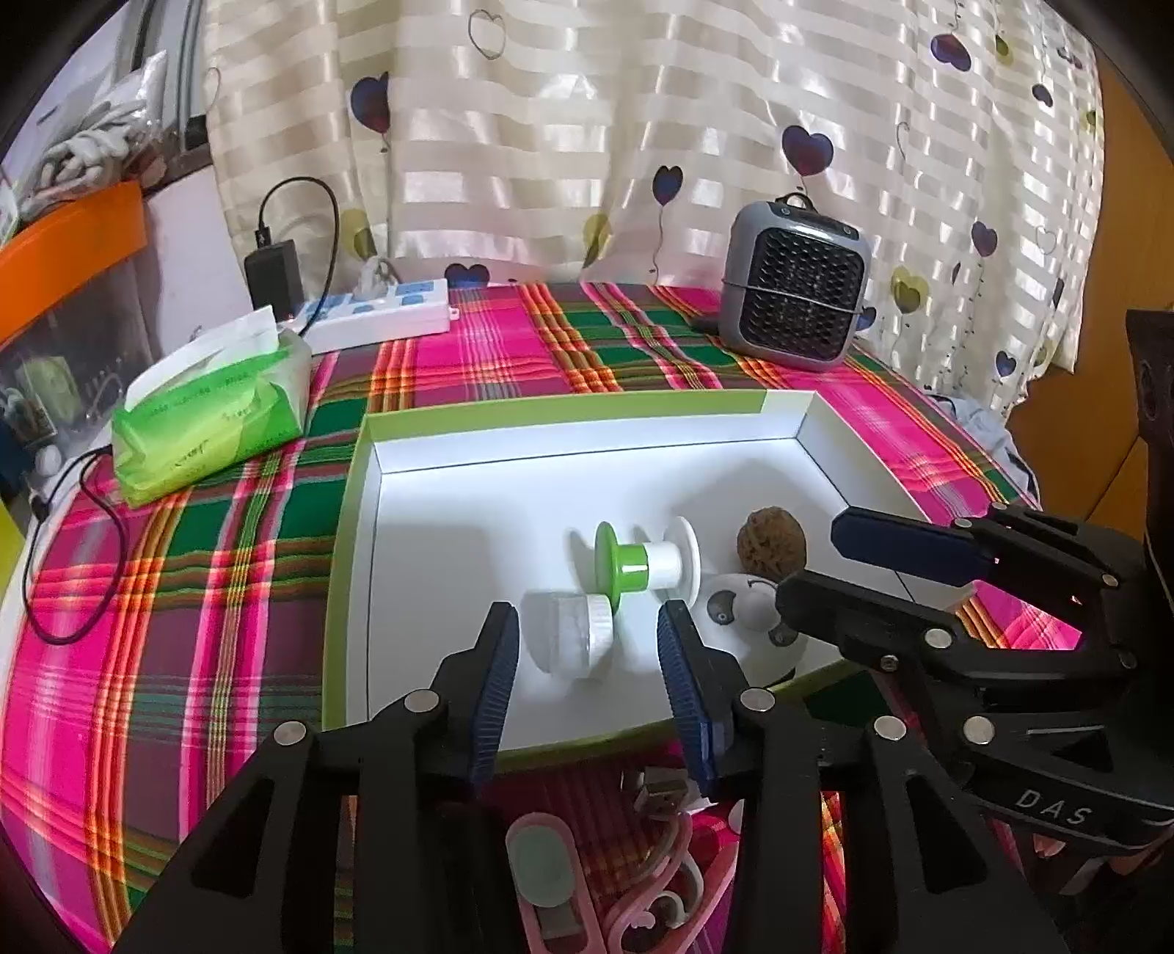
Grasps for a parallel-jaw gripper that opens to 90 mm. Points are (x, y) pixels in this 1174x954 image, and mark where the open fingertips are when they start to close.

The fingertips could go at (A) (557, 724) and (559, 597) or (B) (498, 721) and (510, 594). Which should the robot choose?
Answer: A

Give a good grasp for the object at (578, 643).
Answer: [[514, 658], [637, 652]]

